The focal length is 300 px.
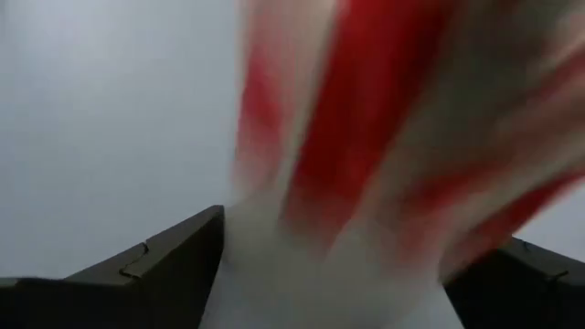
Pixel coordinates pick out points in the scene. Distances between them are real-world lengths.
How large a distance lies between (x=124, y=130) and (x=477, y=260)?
16.9 cm

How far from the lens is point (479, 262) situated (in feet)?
0.253

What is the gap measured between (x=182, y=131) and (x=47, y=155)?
6.3 centimetres

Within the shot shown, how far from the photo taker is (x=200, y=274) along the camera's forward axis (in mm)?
86

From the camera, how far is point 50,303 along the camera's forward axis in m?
0.040

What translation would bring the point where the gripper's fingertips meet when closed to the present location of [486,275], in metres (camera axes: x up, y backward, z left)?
(-0.008, 0.035, -0.038)

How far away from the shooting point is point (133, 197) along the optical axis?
0.135 m

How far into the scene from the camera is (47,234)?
117 millimetres

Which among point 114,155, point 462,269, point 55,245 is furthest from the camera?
point 114,155

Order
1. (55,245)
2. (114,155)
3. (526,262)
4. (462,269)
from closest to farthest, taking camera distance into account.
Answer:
(526,262) < (462,269) < (55,245) < (114,155)

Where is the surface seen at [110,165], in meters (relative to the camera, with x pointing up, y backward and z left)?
(0.001, -0.144, 0.090)

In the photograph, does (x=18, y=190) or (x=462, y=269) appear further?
(x=18, y=190)

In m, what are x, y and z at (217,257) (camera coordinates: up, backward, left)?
(-0.030, -0.098, 0.026)

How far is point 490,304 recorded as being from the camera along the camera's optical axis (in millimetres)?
73

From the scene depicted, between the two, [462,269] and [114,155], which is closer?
[462,269]

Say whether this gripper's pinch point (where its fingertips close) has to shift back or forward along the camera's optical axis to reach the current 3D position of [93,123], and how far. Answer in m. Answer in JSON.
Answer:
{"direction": "forward", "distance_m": 0.049}

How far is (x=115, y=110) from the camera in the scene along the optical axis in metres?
0.165

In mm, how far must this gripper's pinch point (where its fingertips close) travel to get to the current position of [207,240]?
42

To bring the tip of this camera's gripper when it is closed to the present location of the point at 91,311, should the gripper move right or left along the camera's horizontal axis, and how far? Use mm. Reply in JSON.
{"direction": "left", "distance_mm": 43}

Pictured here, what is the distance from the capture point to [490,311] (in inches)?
2.89

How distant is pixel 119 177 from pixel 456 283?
0.145m

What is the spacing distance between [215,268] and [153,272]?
36 millimetres

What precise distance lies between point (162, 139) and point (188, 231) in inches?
3.73

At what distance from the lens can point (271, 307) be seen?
0.117m

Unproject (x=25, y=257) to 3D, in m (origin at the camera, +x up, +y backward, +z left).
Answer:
(-0.034, -0.110, 0.101)

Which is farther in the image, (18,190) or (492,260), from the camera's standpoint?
(18,190)
